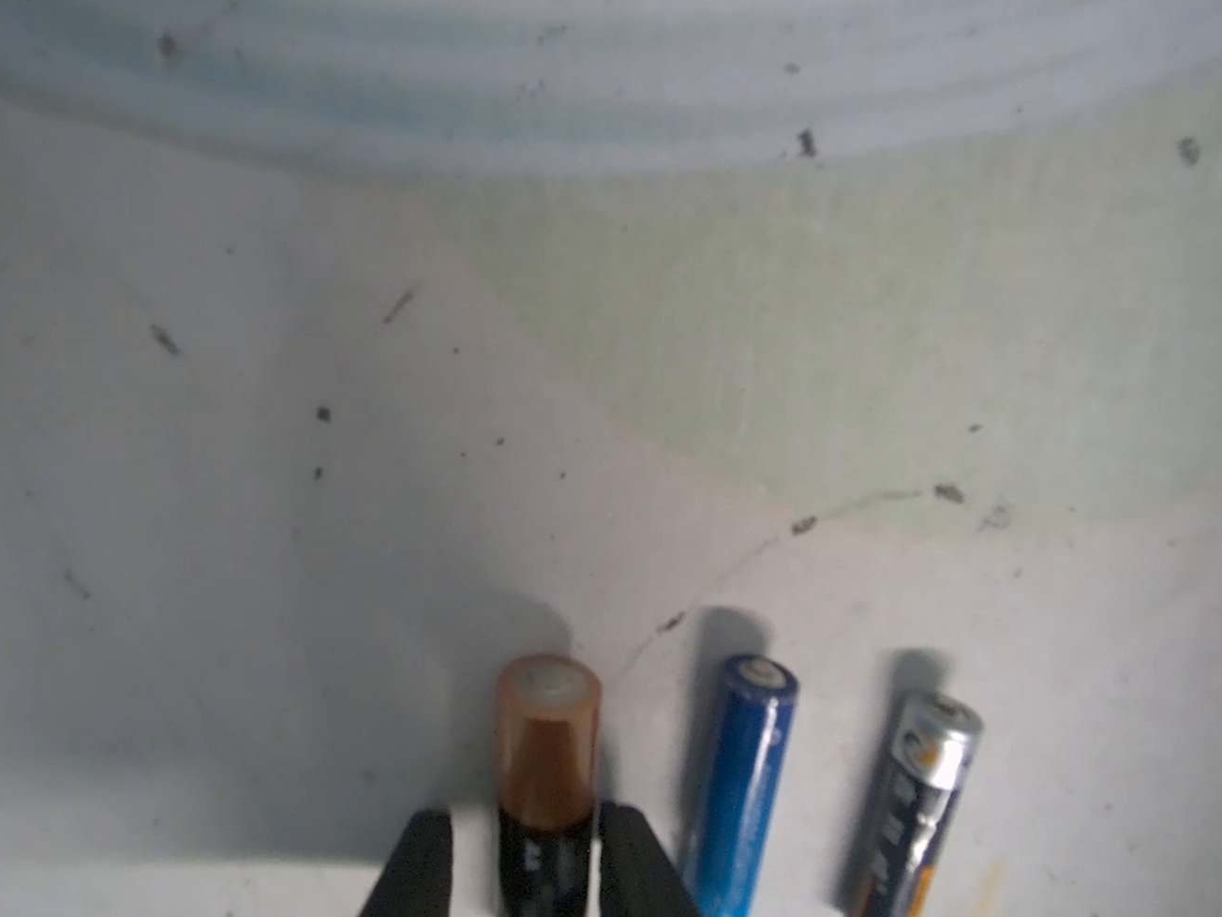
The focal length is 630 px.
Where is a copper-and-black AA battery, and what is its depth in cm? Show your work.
Pixel: (547, 728)
Opposite edges: (500, 818), (593, 820)
Span in the image = √((593 − 500)² + (820 − 818)²) = 93 px
Real span ≈ 1.3 cm
Depth = focal length × real span / span in the image = 630 × 1.3 / 93 = 8.8 cm
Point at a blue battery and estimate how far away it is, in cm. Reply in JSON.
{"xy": [760, 688], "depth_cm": 8.5}
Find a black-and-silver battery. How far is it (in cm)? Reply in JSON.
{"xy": [929, 755], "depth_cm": 9.0}
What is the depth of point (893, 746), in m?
0.095
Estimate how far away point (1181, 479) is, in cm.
9.0
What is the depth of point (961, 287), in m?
0.081
